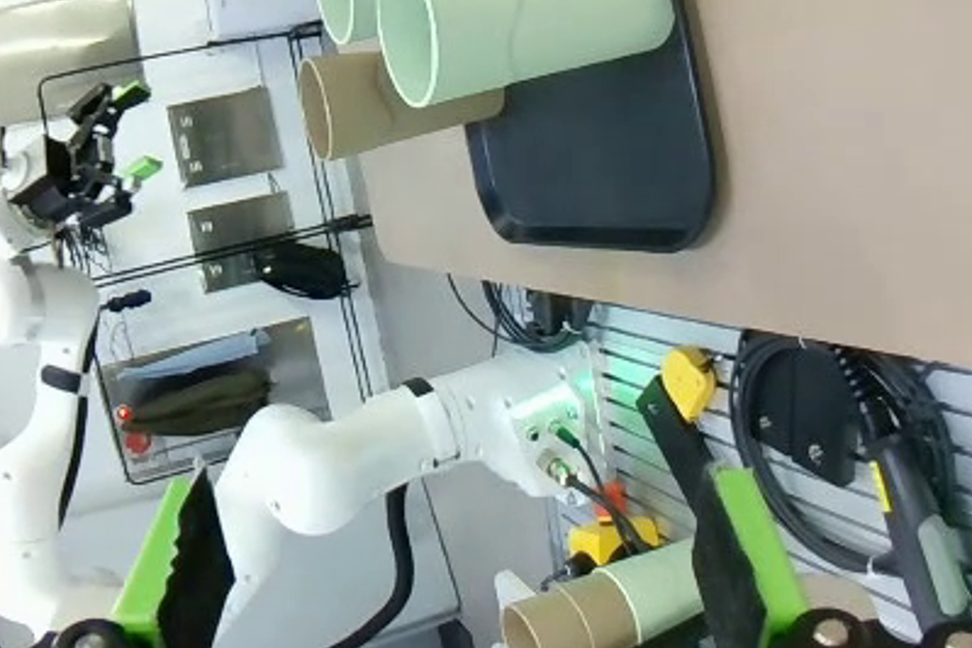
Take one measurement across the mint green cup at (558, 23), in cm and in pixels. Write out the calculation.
Actual size ≈ 17.3 cm
Opposite edges: (378, 28), (673, 20)
Apparent size = √((673 − 378)² + (28 − 20)²) = 295 px
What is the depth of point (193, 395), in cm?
401.0
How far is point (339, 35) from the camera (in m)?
0.60
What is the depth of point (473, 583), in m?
4.34
